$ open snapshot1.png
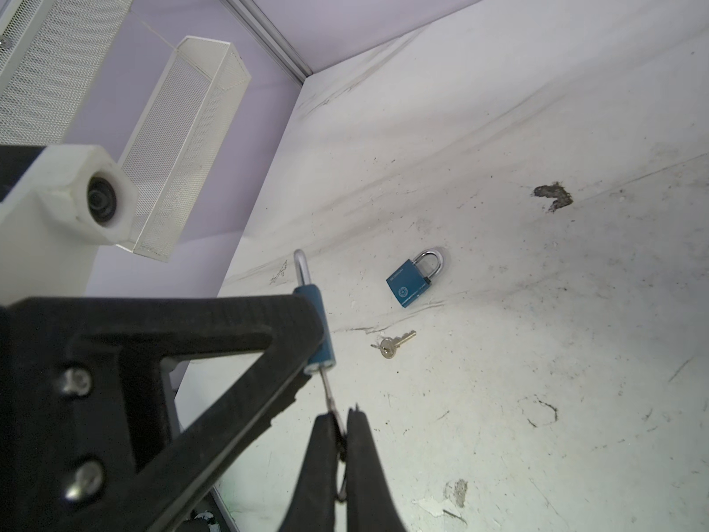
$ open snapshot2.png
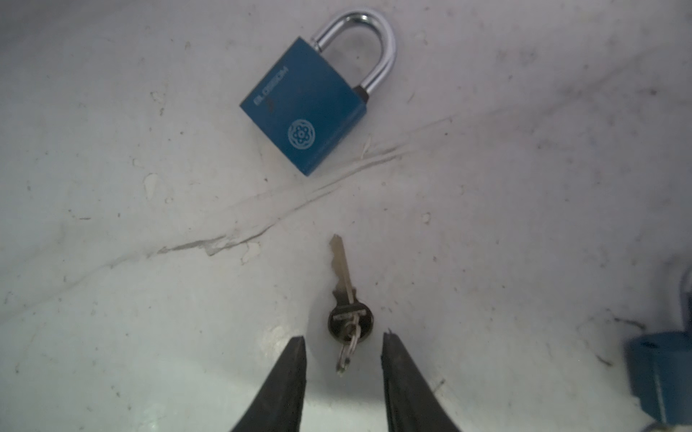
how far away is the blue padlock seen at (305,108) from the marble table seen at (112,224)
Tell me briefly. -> About 10.5 centimetres, straight-line.
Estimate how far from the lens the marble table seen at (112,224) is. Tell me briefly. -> 11.3 centimetres from the camera.
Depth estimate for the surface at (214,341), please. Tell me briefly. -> The camera is 10.9 centimetres from the surface at (214,341).
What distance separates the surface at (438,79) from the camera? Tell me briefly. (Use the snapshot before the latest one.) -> 40.8 centimetres, roughly.
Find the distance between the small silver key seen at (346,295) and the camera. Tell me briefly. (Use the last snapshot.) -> It's about 10.4 centimetres away.
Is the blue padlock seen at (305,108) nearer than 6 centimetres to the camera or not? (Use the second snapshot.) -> No.
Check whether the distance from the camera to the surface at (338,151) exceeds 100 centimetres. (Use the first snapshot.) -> No.
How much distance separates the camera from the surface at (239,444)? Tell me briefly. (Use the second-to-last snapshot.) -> Estimated at 8.2 centimetres.
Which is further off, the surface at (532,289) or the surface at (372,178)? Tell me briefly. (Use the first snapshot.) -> The more distant is the surface at (372,178).
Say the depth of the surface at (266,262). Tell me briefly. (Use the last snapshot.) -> Somewhere near 10.7 centimetres.
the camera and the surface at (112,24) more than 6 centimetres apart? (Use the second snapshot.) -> Yes.
